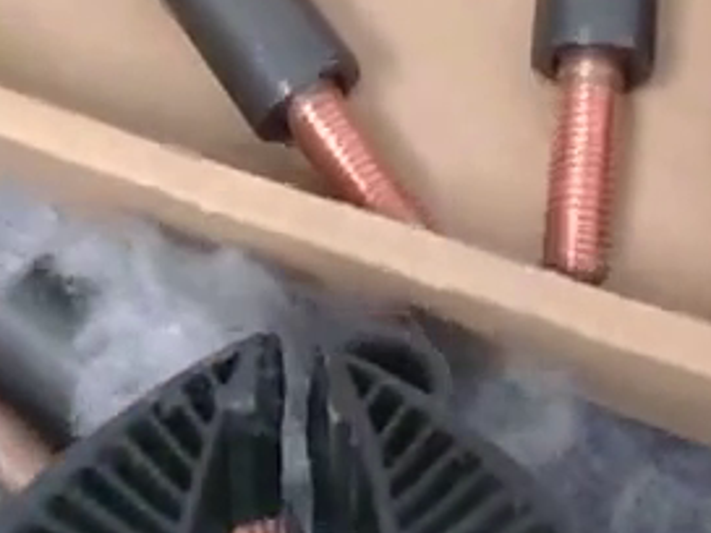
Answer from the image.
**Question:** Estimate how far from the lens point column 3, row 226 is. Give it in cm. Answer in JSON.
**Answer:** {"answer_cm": 18}

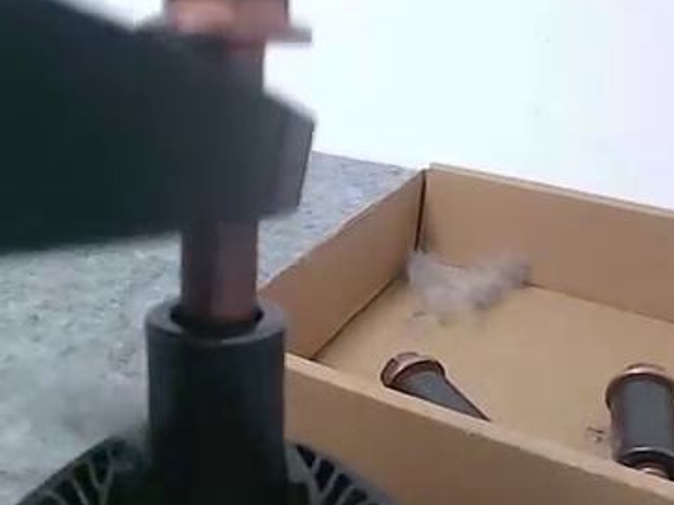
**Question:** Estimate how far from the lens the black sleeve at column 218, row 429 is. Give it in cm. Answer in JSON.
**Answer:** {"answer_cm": 11}

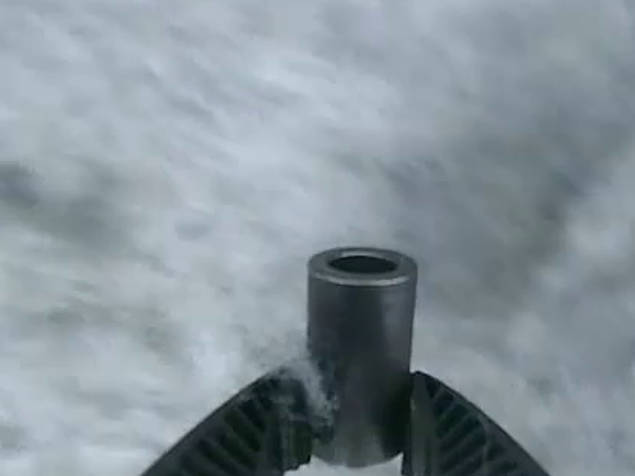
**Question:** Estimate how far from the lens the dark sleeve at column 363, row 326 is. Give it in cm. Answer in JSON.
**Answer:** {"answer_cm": 11}

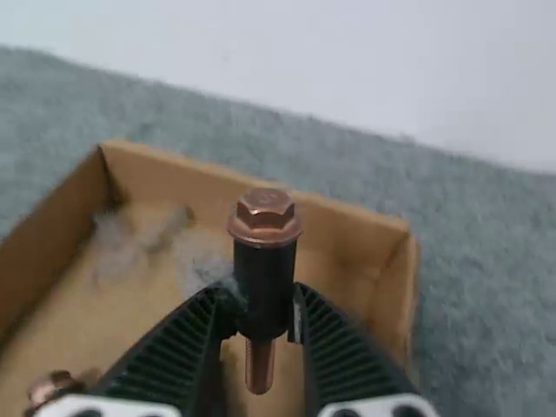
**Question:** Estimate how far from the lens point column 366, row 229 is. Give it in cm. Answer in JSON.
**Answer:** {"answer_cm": 18}

